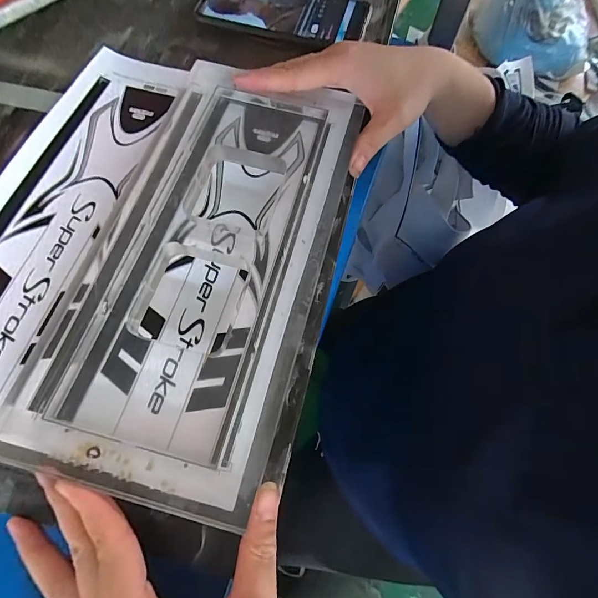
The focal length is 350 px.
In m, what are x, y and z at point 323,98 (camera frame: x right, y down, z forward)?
(0.021, -0.169, 0.293)

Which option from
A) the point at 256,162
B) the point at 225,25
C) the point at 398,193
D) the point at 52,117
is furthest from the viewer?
the point at 398,193

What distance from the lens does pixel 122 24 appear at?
35.5cm

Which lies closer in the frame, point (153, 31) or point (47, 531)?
point (47, 531)

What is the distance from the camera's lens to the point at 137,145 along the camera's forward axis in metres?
0.294

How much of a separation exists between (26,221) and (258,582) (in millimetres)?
285

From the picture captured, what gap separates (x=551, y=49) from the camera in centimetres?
79.7

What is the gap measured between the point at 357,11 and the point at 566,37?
78.7cm

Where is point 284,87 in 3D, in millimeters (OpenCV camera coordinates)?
(-11, -171, 283)

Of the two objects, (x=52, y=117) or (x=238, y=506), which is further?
(x=52, y=117)

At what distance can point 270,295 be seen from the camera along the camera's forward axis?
226 millimetres

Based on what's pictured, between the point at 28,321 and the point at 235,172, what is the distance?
0.598 ft

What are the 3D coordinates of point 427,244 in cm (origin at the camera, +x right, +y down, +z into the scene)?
(19.4, -8.2, 51.6)

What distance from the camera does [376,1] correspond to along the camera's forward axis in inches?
14.45

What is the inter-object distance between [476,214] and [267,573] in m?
0.521

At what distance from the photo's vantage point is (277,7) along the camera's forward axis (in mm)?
346

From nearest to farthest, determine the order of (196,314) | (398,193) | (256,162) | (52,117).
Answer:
1. (196,314)
2. (256,162)
3. (52,117)
4. (398,193)

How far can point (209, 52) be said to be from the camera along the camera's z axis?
34.1cm

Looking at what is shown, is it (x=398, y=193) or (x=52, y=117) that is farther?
(x=398, y=193)

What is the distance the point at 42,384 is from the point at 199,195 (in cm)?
16.0

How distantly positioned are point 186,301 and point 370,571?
510 millimetres

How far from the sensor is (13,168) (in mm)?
286

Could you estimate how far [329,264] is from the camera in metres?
0.260
